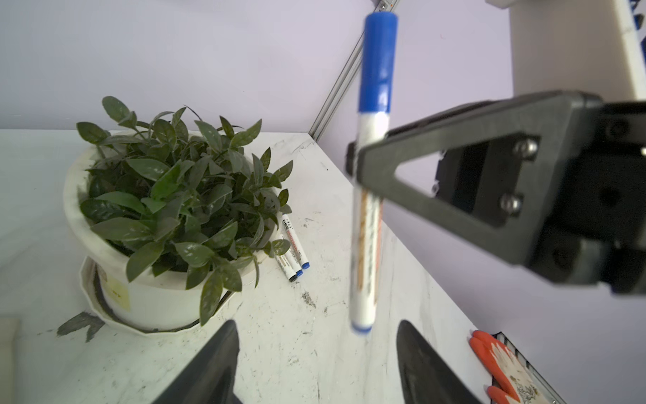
lens-to-point at x=467, y=6 distance	500 mm.
distance from camera to the point at x=208, y=21	379 mm.
the point at x=44, y=229 depth from viewpoint	256 mm.
distance the point at x=467, y=6 to the point at x=600, y=349	716 mm.
the point at x=461, y=111 camera distance	119 mm.
the point at x=600, y=349 distance from lens	502 mm.
the point at x=478, y=311 distance to camera	613 mm.
